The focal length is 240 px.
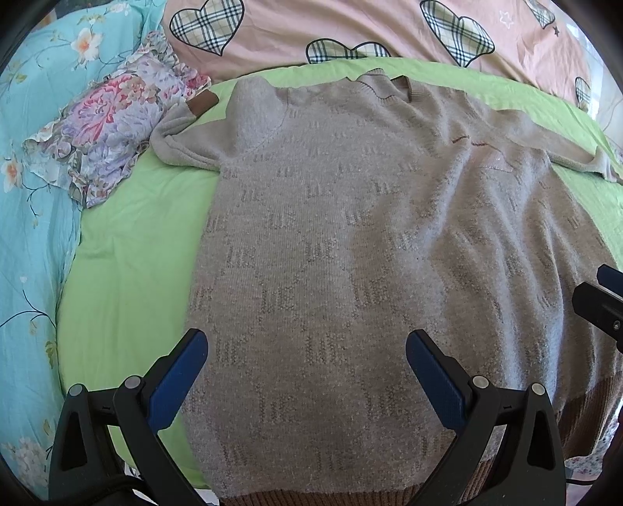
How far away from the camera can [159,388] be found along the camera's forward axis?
0.198ft

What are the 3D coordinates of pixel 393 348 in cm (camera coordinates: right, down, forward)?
(5.1, 5.2, 12.9)

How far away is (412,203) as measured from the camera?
18.5 centimetres

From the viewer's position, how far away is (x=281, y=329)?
0.148 metres

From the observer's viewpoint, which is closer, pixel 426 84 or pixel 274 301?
pixel 274 301

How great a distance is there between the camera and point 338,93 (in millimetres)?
299

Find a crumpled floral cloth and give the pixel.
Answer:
(104, 129)

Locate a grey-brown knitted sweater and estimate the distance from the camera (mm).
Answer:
(350, 241), 177 mm

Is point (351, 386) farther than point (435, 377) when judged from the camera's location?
Yes

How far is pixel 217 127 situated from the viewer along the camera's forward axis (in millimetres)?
287

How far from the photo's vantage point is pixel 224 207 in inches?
8.70

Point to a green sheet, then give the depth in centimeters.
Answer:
[129,249], 23.4 centimeters

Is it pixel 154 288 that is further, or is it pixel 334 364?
pixel 154 288

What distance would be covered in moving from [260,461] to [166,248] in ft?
0.705

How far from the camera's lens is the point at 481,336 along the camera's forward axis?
0.115m

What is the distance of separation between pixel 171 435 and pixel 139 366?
0.066 m

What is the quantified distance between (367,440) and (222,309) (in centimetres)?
12.9

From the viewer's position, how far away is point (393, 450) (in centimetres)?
9.8

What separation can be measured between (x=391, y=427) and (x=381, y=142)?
0.261 meters

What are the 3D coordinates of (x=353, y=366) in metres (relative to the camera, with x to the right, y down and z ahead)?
(0.027, 0.062, 0.130)
